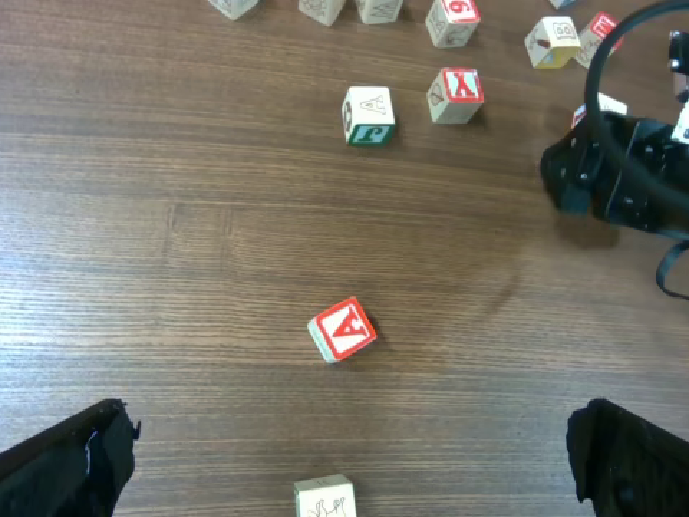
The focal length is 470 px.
If this picture were projected onto a screen, which side would the cream cube at (x=553, y=43) be on for the audience in front: right or left?
Answer: right
Loading items starting from the right side of the image, is the cream cube at (x=553, y=43) loaded before or after the red-faced cube at (x=343, y=332)?
Answer: before
